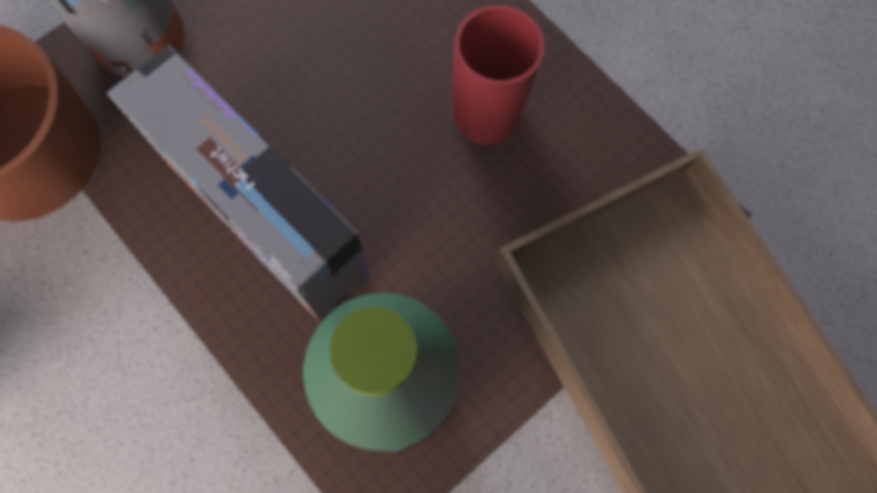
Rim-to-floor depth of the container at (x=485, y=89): 0.08 meters
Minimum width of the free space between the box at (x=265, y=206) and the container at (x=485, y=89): 0.11 meters
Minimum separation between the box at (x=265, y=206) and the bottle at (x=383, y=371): 0.03 meters
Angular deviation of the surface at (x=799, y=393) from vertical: 90°
